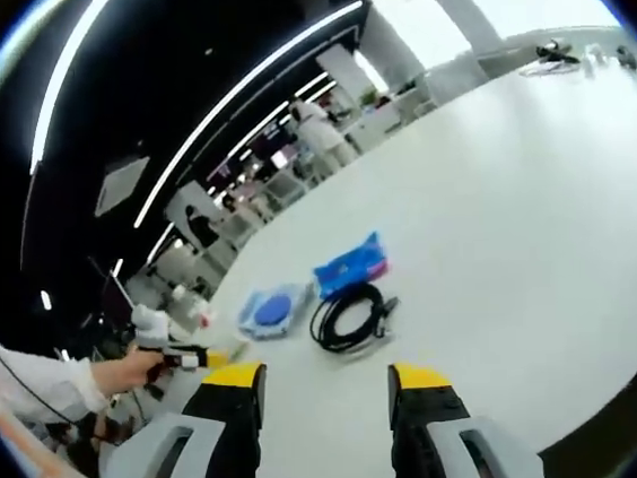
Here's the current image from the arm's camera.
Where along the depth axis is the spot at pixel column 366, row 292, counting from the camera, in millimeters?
315
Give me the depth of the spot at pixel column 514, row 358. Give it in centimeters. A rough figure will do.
13
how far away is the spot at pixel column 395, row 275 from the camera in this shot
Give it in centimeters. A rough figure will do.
32
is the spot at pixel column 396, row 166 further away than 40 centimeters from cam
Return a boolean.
True
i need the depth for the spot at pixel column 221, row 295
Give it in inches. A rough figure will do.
34
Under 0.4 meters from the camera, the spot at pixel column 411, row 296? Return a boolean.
True
